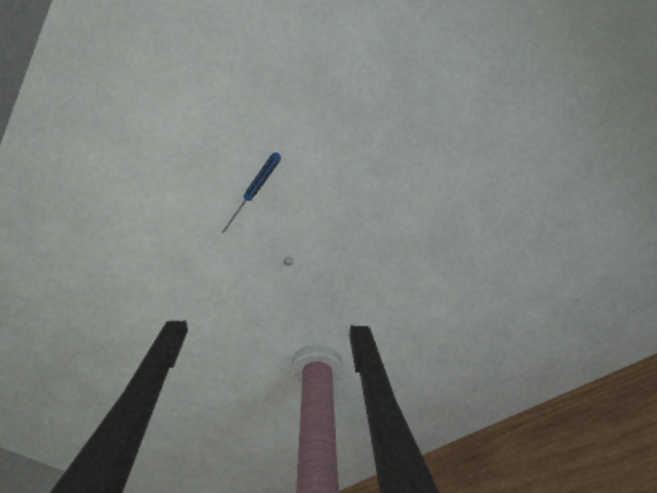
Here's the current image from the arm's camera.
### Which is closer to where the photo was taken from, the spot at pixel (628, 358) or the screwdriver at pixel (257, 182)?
the screwdriver at pixel (257, 182)

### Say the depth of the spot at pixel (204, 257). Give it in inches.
18.1 inches

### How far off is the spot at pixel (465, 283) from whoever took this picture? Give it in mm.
500 millimetres

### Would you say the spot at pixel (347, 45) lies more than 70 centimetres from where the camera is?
no

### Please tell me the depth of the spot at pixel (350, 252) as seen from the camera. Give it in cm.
46.5 centimetres

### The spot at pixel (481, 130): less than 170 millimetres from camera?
no

